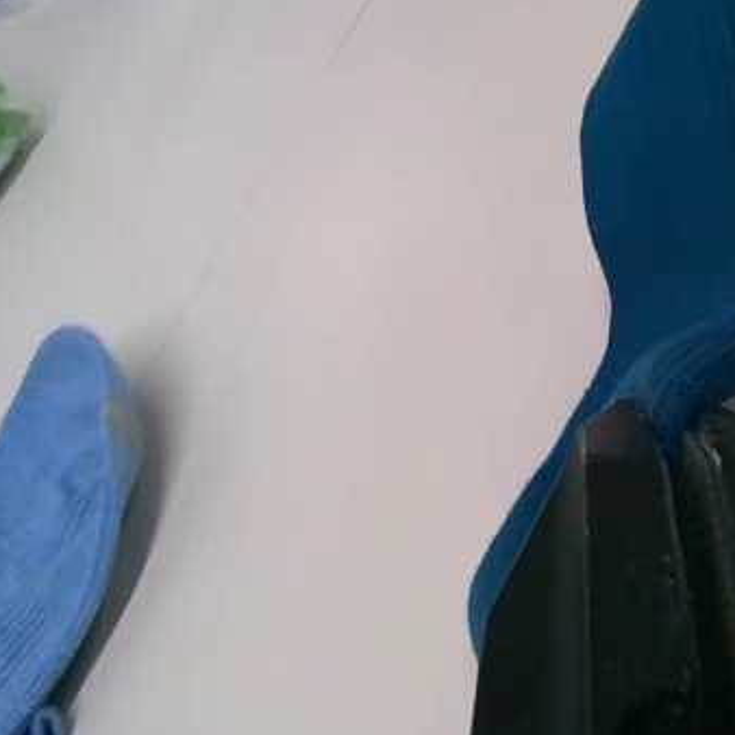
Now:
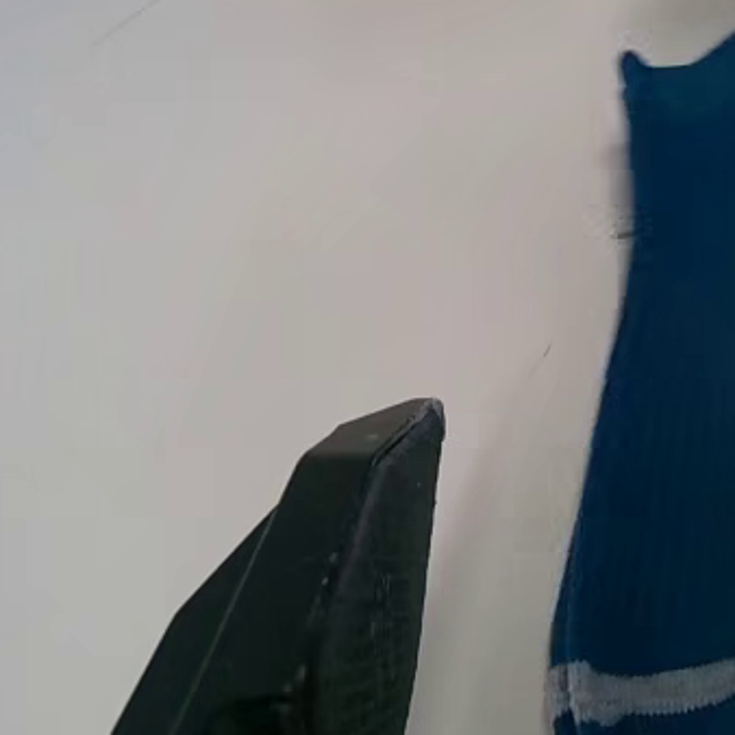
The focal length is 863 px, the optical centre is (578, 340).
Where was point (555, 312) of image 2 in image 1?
out of view
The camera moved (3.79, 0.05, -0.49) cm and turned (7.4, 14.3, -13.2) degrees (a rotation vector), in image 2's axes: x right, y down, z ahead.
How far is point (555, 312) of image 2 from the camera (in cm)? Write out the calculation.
Match in image 1: out of view, so can't triangulate
Depth by eye ≈ 20.9 cm
